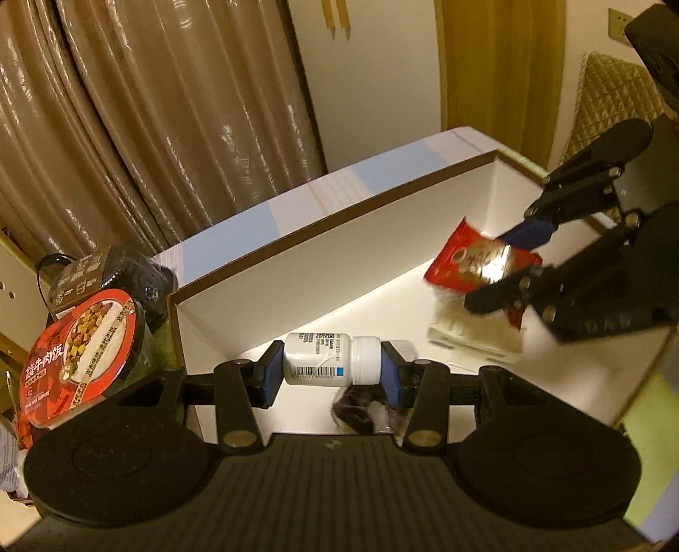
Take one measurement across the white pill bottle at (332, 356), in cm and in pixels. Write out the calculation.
Actual size ~ 2.5 cm
Endpoints: (332, 386), (333, 333)
Size in the image = sqrt((333 - 332)**2 + (386 - 333)**2) = 53 px
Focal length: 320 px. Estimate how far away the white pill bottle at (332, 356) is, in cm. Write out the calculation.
Depth = focal length * actual size / size in the image = 320 * 2.5 / 53 = 15.1 cm
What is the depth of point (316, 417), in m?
0.26
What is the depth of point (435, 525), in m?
0.04
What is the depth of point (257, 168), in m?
1.34
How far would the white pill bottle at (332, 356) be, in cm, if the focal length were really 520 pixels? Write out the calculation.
Depth = focal length * actual size / size in the image = 520 * 2.5 / 53 = 24.5 cm
